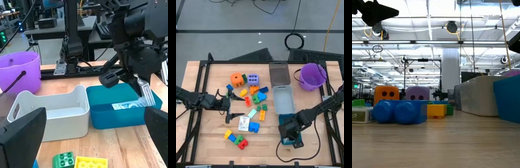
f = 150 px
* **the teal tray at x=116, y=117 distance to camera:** 0.385 m
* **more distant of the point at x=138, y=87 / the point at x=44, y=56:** The point at x=44, y=56
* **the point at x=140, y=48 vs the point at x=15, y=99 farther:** The point at x=15, y=99
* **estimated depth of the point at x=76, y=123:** 0.351 m
